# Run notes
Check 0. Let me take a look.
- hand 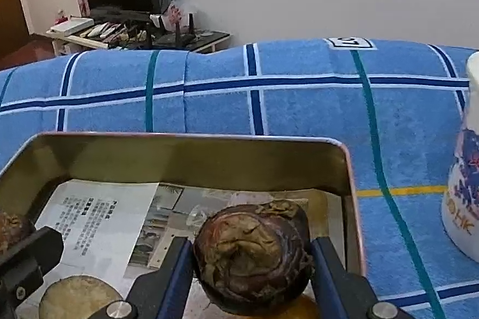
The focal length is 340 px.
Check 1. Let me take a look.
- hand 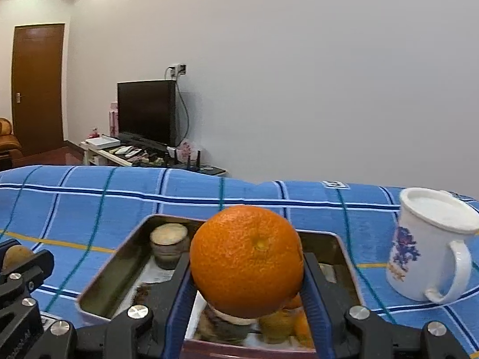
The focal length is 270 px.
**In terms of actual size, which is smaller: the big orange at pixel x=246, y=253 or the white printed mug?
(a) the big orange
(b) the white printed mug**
(a) the big orange

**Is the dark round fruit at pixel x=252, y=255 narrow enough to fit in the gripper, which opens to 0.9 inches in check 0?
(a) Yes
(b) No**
(b) No

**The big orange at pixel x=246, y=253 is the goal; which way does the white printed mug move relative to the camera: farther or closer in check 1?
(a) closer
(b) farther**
(a) closer

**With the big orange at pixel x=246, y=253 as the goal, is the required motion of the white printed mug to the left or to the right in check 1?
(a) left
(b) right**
(a) left

